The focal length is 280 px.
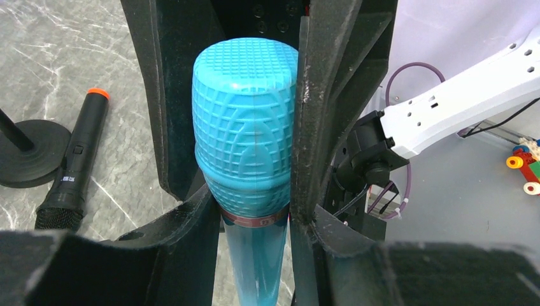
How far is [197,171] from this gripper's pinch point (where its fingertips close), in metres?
0.044

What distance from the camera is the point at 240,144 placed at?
0.090 m

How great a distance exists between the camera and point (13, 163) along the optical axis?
37.3 cm

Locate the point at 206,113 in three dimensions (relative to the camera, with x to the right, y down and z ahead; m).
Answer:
(-0.021, -0.013, 0.089)

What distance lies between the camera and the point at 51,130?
0.411 meters

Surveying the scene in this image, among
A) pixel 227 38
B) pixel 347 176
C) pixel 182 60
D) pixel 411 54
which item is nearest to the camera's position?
pixel 182 60

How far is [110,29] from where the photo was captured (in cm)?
56.7

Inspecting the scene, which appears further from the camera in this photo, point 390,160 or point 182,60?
point 390,160

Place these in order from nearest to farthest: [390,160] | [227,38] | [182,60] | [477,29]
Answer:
[182,60], [227,38], [390,160], [477,29]

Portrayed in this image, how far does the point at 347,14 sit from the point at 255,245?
10.1cm

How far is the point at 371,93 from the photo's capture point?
111mm

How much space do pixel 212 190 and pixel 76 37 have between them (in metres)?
0.606

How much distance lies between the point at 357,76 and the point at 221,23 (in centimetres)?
6.5

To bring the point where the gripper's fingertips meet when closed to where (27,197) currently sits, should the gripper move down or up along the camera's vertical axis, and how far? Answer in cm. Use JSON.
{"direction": "down", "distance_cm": 4.1}

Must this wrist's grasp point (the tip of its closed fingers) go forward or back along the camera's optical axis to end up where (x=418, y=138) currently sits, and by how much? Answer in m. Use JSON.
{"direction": "forward", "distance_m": 0.187}

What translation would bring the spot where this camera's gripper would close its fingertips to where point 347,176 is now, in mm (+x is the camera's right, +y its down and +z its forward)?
(134, 19, 300)

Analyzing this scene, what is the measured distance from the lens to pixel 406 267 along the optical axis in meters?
0.032

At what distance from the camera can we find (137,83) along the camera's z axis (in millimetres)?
511

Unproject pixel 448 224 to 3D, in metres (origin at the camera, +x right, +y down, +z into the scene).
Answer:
(0.330, 0.128, 0.500)

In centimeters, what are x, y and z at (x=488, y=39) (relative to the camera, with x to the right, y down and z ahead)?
(41.8, -22.0, 51.8)

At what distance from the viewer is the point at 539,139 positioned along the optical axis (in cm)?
66.1

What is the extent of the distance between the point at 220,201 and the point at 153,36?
6.3 centimetres

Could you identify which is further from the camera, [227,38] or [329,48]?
[227,38]

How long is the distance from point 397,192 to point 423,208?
56mm

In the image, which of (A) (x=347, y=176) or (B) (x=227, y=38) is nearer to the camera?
(B) (x=227, y=38)

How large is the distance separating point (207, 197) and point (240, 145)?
0.034 metres

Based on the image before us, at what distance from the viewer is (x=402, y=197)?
50.6 cm
